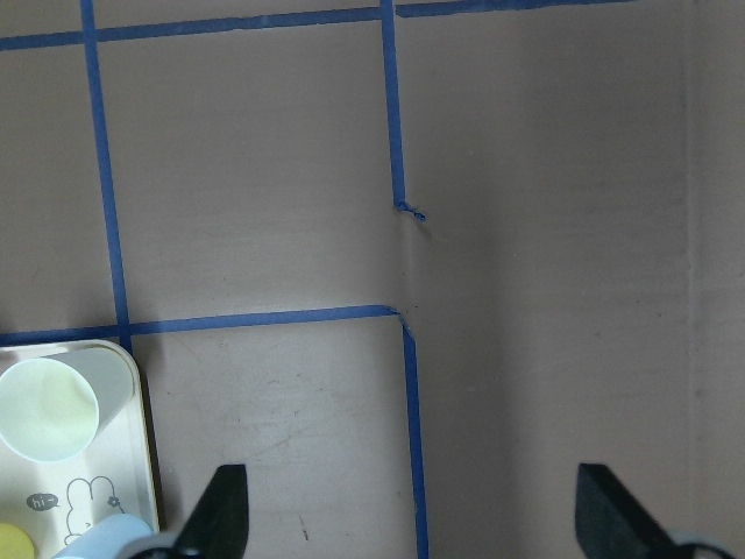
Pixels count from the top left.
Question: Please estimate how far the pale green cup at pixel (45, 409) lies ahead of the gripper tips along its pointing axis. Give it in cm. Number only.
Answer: 26.2

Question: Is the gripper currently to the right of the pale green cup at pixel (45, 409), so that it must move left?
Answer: Yes.

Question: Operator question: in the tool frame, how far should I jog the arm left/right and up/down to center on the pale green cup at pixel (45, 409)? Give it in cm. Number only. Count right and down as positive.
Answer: [-27.8, 7.5]

